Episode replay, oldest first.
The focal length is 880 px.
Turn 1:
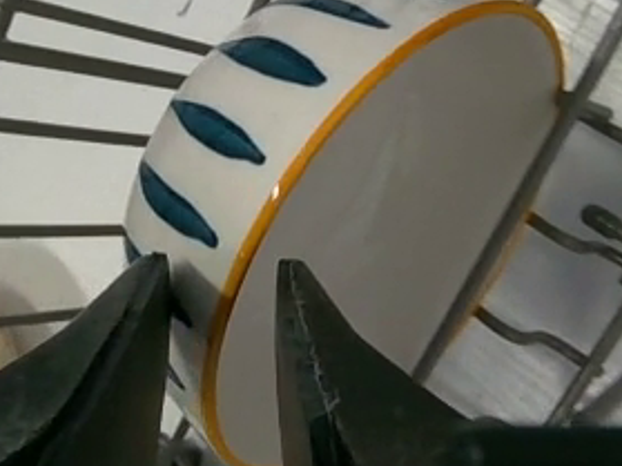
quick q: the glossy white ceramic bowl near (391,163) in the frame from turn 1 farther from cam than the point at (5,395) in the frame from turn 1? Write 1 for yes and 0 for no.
1
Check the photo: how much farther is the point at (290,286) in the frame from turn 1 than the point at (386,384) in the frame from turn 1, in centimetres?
Around 3.4cm
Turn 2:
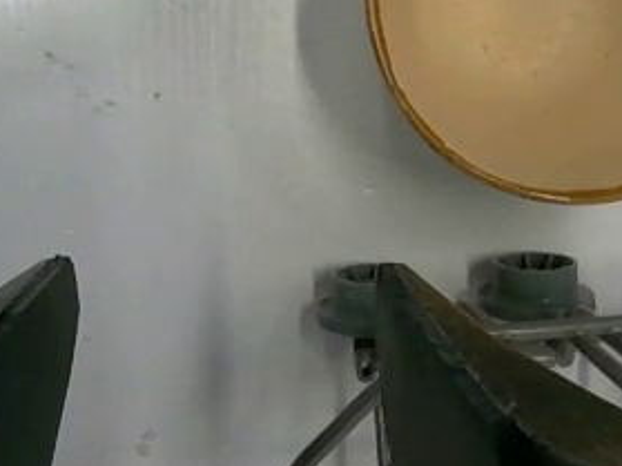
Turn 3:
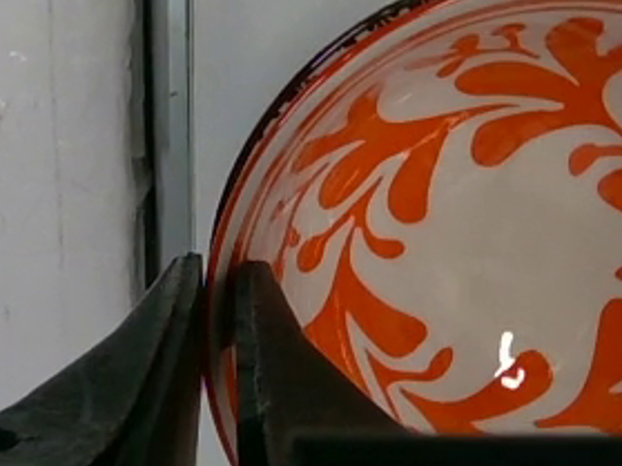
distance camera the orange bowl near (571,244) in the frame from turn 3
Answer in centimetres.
Around 17.5cm
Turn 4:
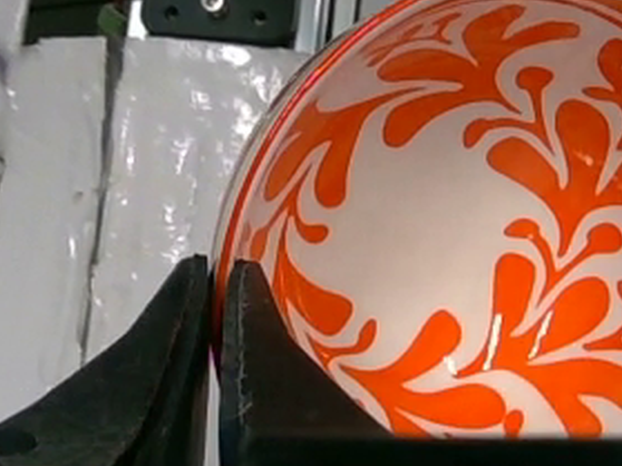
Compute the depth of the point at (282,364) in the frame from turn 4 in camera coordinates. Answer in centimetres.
Around 9.6cm
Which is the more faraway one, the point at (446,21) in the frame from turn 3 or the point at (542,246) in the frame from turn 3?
The point at (542,246) in the frame from turn 3
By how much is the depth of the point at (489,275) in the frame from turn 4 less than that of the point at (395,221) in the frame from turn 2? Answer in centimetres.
9.9cm
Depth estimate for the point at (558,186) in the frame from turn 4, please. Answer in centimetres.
Around 19.5cm
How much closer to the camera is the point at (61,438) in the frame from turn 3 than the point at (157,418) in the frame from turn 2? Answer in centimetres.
22.6cm
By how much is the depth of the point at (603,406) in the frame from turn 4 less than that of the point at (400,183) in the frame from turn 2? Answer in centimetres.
10.2cm
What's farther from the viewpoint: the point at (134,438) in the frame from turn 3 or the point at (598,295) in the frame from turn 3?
The point at (598,295) in the frame from turn 3
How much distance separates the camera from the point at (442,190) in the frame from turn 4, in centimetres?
Around 19.0cm
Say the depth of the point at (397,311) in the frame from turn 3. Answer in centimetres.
Around 17.6cm
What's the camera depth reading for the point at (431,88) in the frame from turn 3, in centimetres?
Around 16.0cm
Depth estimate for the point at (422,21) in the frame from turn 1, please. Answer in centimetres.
Around 14.9cm
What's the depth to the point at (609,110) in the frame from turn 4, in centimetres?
Around 18.6cm
